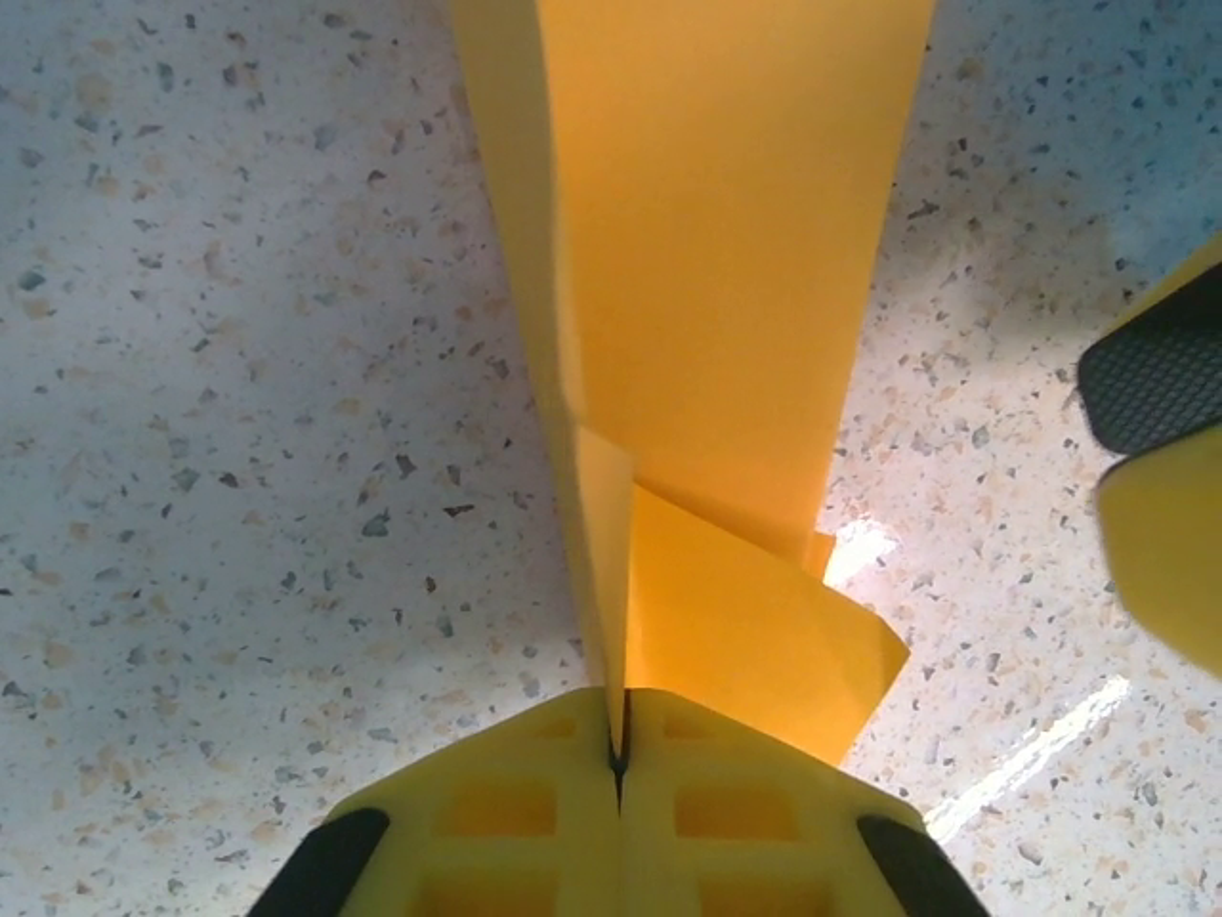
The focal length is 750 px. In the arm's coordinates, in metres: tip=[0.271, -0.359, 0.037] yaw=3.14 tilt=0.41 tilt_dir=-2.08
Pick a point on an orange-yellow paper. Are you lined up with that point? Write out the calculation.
Orange-yellow paper: pixel (690, 153)
Spot straight below the gripper: (590, 660)
Error right in the image ≈ 0.015 m
Error up in the image ≈ 0.076 m
Image right, in the arm's axes = (cos(yaw), sin(yaw)) = (cos(3.14), sin(3.14)) = (-1.000, 0.002)
Image up, in the arm's axes = (-sin(yaw), cos(yaw)) = (-0.002, -1.000)
Move = error right × image right + error up × image up = 0.015 × (-1.000, 0.002) + 0.076 × (-0.002, -1.000) = (-0.015, -0.076) m
Goal = tip + move = (0.271, -0.359) + (-0.015, -0.076) = (0.256, -0.435) m
Distance to move = √((-0.015)² + (-0.076)²) = 0.077 m
Lined up (within 0.02 m)? 0.077 ≥ 0.02, so no
